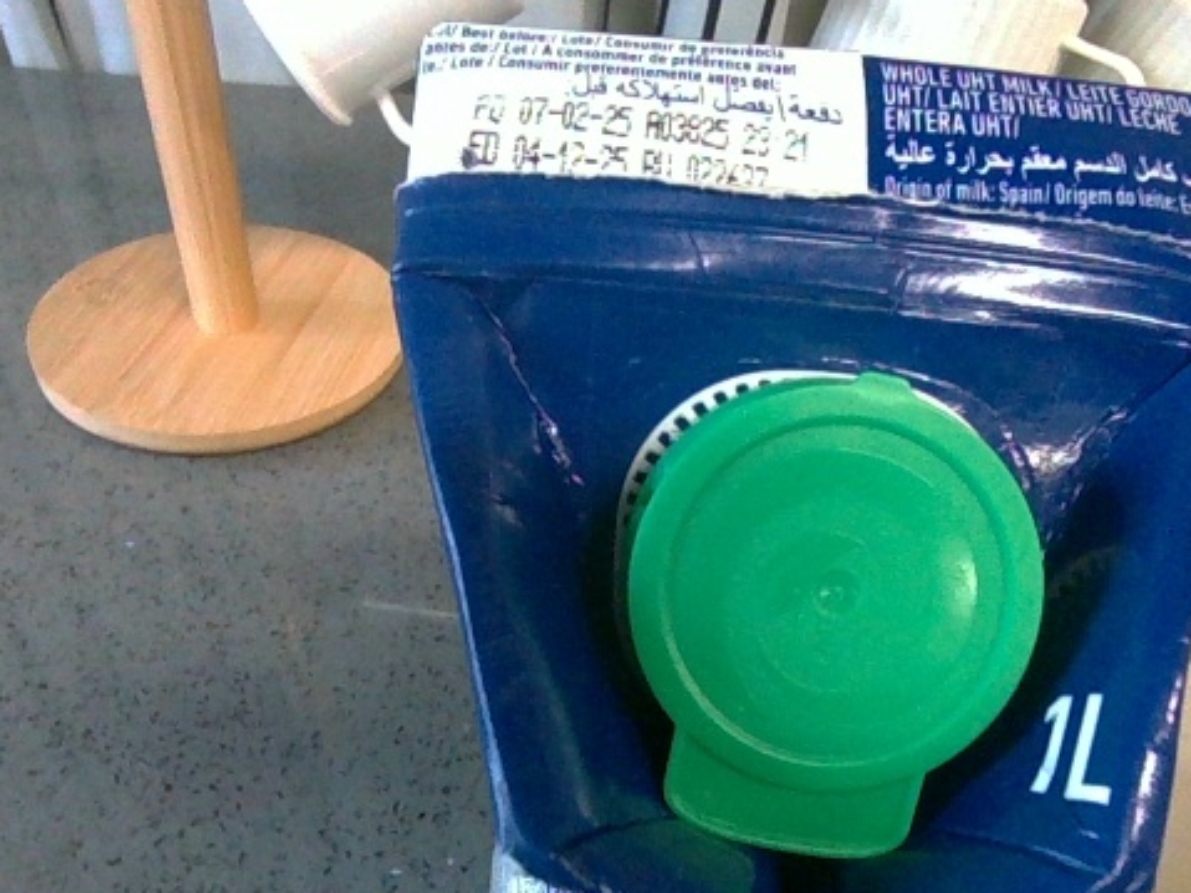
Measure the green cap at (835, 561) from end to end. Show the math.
Physical size ≈ 3.4 cm
Edges: (835, 379), (835, 854)
Apparent size = 854 − 379 = 475 px
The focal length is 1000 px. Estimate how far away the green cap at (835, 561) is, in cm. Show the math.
Depth = focal length × physical size ÷ apparent size = 1000 × 3.4 ÷ 475 = 7.2 cm
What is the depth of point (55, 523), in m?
0.29
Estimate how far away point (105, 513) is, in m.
0.29
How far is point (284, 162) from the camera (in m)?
0.47
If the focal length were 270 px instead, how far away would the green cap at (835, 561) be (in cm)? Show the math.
Depth = focal length × physical size ÷ apparent size = 270 × 3.4 ÷ 475 = 1.9 cm
